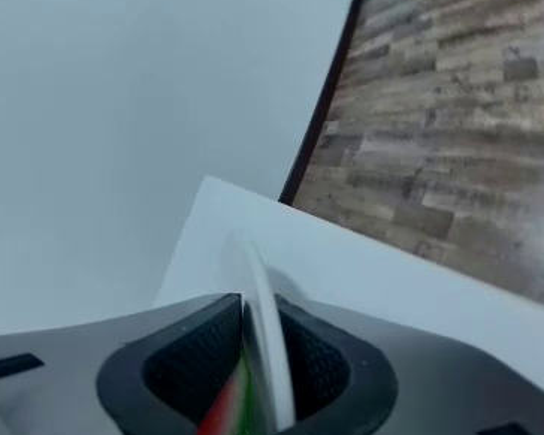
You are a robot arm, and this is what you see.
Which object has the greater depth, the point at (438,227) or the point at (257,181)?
The point at (257,181)
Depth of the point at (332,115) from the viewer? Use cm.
132.0cm
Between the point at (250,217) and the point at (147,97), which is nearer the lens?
The point at (250,217)
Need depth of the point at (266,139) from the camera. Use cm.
123.7cm
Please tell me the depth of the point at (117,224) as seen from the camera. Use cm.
99.4cm
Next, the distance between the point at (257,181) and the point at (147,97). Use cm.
74.4cm
